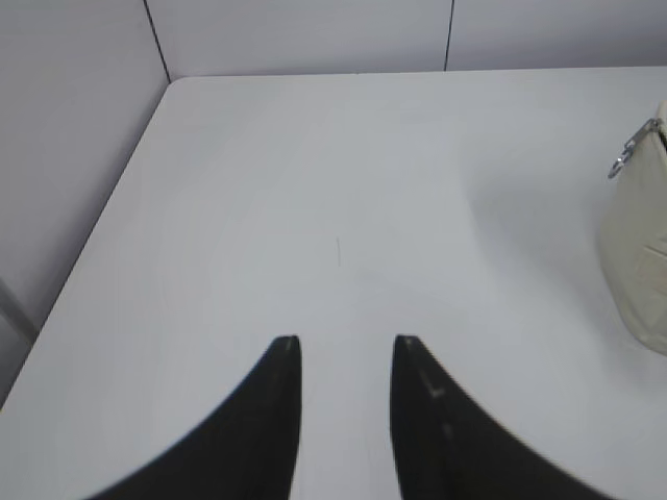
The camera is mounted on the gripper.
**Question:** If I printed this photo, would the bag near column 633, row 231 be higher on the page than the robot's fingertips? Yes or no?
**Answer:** Yes

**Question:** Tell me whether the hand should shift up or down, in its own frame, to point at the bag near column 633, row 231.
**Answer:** Down

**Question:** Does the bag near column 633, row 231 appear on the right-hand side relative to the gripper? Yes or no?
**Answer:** Yes

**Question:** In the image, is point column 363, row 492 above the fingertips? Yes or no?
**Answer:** No

